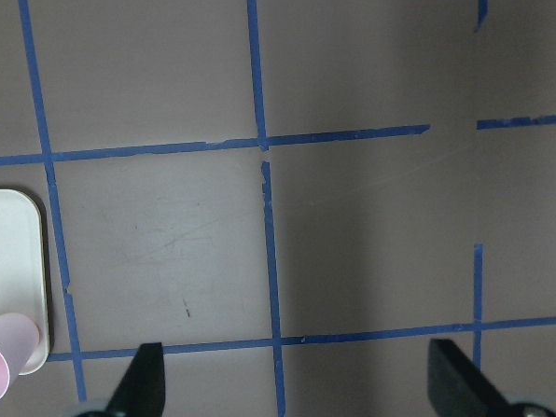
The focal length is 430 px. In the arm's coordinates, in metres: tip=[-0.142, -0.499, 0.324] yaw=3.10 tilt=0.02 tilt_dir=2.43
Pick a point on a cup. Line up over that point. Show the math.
Cup: at (6, 346)
Spot straight below the gripper: (269, 208)
Offset right in the picture ≈ -0.273 m
Offset up in the picture ≈ -0.125 m
Picture right, in the arm's axes = (cos(yaw), sin(yaw)) = (cos(3.10), sin(3.10)) = (-0.999, 0.042)
Picture up, in the arm's axes = (-sin(yaw), cos(yaw)) = (-0.042, -0.999)
Move = offset right × picture right + offset up × picture up = -0.273 × (-0.999, 0.042) + (-0.125) × (-0.042, -0.999) = (0.278, 0.113) m
New position = tip + move = (-0.142, -0.499) + (0.278, 0.113) = (0.136, -0.386) m
Length of the move = √(0.278² + 0.113²) = 0.300 m
Lined up before moving (within 0.02 m)? 0.300 ≥ 0.02, so no
